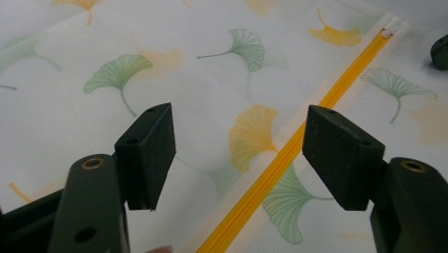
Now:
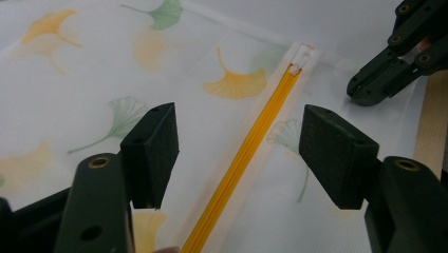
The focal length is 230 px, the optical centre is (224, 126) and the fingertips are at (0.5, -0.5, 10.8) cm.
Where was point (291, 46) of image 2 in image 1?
[384, 16]
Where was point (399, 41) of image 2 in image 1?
out of view
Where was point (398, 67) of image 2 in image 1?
out of view
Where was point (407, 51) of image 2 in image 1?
out of view
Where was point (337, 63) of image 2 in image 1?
[425, 35]
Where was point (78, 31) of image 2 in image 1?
out of view
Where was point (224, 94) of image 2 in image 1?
[325, 39]
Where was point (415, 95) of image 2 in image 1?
out of view
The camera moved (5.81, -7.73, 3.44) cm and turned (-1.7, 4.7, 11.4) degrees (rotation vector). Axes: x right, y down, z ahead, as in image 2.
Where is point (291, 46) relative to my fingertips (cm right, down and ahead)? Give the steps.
Same point in image 1: (384, 16)
Lens distortion: small
Corrected for the turn = (384, 16) rotated by (1.7, -4.7, -11.4) degrees = (336, -14)
Disparity in y = -14 - 46 = -60 px
Pixels from centre = -14 - 126 = -140 px
Depth = (focal length · move down - pixels from centre · move ahead) / disparity = (230 · (-7.73) - (-140) · 3.44) / (-60) = (-1777.9 - (-481.6)) / (-60) = -1296.3 / (-60) = 21.6 cm
Right of the camera ≈ 6.4 cm
Down from the camera ≈ -7.7 cm
From the fingertips = (right, down, depth) - fingertips = (6.4, -7.7, 21.6) - (0.5, -0.5, 10.8) = (5.9, -7.2, 10.8) cm
Between the fingers? no
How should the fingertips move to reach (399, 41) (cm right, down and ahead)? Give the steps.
Same point in image 1: out of view, so can't triangulate
Depth by eye ≈ 15.9 cm
Right of the camera ≈ 12.3 cm
Down from the camera ≈ -6.0 cm
From the fingertips = (right, down, depth) - fingertips = (12.3, -6.0, 15.9) - (0.5, -0.5, 10.8) = (11.8, -5.5, 5.1) cm
Between the fingers? no
